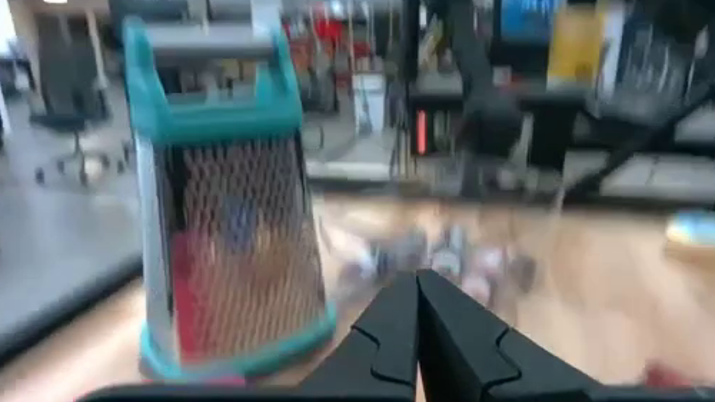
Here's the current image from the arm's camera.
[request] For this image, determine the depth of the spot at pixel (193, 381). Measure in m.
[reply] 0.330m
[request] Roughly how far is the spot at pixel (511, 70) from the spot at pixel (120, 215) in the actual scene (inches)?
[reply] 109.4in
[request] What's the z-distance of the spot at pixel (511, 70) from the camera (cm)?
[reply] 113.1cm
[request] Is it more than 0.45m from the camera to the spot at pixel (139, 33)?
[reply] no
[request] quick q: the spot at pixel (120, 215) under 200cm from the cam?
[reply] no
